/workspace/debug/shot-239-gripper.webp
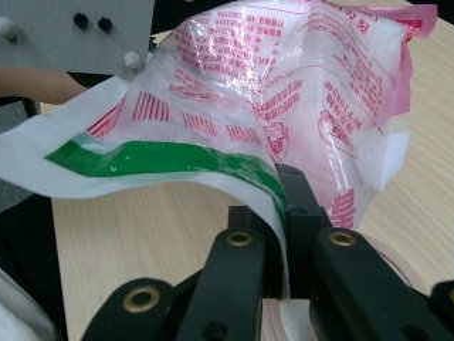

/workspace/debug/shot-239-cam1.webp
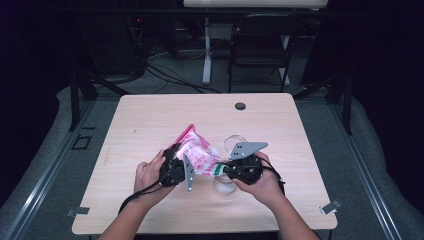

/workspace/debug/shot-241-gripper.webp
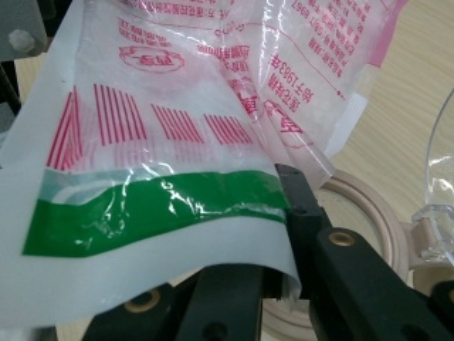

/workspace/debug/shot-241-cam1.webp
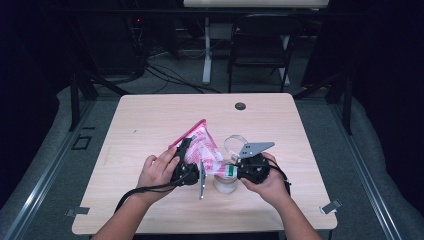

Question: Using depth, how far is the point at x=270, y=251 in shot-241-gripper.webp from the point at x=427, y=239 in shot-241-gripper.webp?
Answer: ~8.6 cm

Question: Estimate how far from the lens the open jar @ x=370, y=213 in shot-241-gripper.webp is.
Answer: 13.7 cm, roughly.

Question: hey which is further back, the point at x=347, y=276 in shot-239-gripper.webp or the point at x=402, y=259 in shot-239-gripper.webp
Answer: The point at x=402, y=259 in shot-239-gripper.webp.

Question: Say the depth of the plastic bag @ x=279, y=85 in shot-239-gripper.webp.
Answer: 14.6 cm, roughly.

